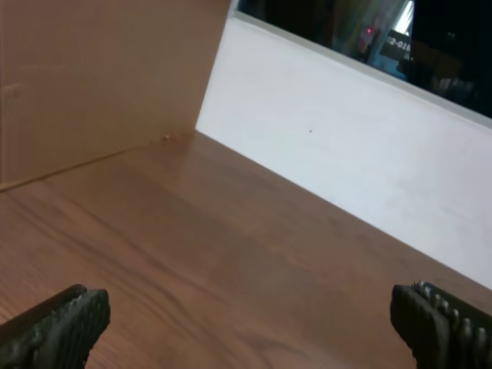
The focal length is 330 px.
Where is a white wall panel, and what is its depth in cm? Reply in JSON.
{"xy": [382, 175], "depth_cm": 89.7}
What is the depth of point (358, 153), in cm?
90.5
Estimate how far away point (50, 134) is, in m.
0.612
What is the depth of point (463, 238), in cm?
86.4
